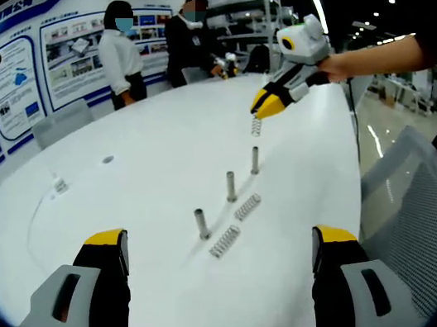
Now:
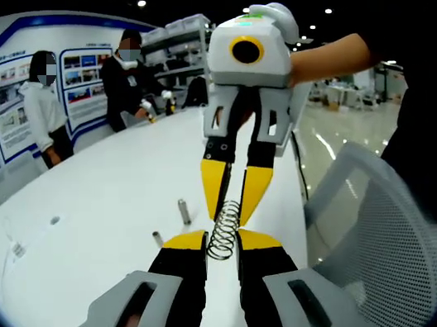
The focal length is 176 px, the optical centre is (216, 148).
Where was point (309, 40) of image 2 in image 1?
[372, 26]
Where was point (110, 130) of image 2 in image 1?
[168, 86]
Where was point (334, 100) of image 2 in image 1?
[391, 95]
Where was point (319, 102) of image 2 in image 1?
[377, 94]
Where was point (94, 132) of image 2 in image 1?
[151, 87]
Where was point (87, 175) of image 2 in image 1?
[147, 121]
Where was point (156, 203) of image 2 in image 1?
[222, 151]
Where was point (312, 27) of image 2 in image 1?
[375, 14]
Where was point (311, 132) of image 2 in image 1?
[364, 122]
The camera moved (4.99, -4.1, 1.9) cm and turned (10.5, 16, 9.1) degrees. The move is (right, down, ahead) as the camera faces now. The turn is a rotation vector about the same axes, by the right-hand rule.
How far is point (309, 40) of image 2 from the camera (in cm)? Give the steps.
In image 1: (372, 26)
Lens distortion: too large to triangulate
Depth by eye ≈ 446.2 cm
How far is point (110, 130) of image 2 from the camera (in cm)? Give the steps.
In image 1: (168, 86)
Lens distortion: too large to triangulate
Depth by eye ≈ 230.7 cm
